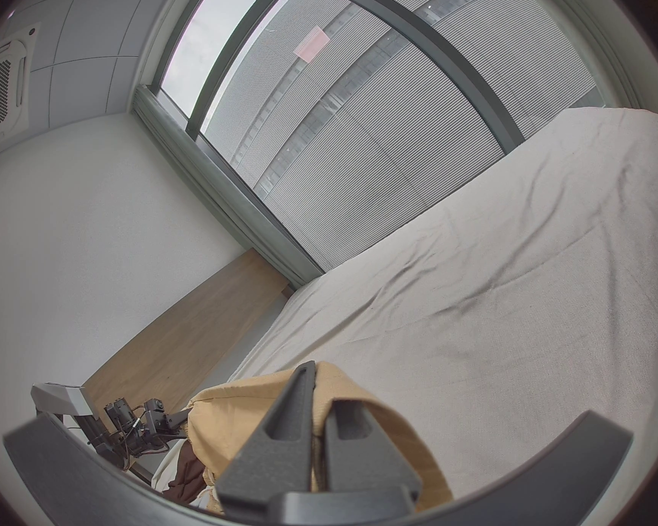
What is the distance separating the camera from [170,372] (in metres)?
0.679

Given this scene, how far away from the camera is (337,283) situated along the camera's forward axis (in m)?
0.946

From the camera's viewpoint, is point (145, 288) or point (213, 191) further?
point (213, 191)

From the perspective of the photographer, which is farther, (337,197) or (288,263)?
(288,263)

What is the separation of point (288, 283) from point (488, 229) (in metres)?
1.287

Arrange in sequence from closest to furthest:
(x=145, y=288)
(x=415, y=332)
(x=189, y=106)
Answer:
(x=415, y=332), (x=145, y=288), (x=189, y=106)

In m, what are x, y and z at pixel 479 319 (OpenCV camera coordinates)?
(0.242, 0.091, 0.265)

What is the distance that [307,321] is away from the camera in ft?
2.657

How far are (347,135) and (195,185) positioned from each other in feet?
3.832

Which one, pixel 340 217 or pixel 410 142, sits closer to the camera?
pixel 410 142

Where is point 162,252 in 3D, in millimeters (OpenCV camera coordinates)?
(-1024, -61, 964)

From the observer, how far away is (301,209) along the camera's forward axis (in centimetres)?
129.1

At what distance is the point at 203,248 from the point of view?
1.198 metres

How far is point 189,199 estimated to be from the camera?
127.7cm

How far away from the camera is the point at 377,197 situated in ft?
3.545

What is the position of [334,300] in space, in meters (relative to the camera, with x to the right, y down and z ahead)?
(0.024, 0.153, 0.786)

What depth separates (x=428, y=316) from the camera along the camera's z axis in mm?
360

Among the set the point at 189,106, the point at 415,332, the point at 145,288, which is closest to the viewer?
the point at 415,332

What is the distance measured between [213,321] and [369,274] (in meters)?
0.869

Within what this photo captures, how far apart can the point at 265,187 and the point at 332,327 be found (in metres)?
1.126

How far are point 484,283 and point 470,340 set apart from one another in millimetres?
122

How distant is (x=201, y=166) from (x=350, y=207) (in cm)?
109.0

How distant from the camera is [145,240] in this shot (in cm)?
90.8
